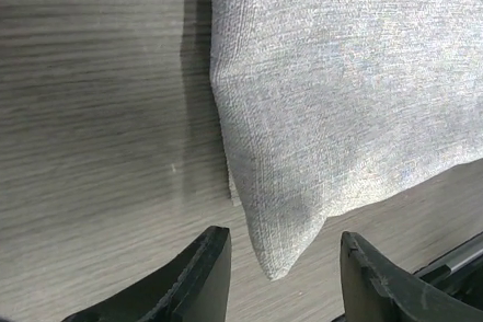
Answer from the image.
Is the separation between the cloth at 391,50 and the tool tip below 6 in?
yes
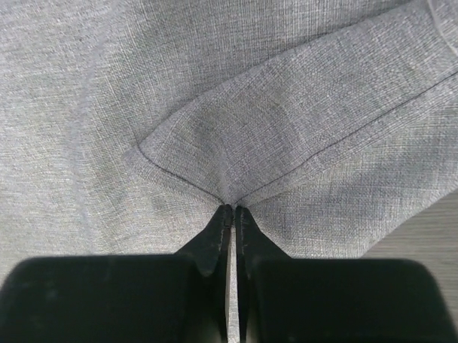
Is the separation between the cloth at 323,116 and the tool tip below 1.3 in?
no
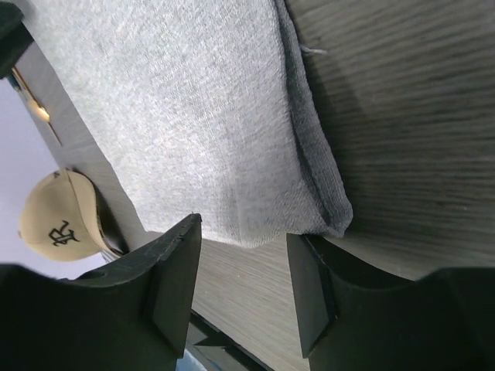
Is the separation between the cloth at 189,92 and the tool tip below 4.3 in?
yes
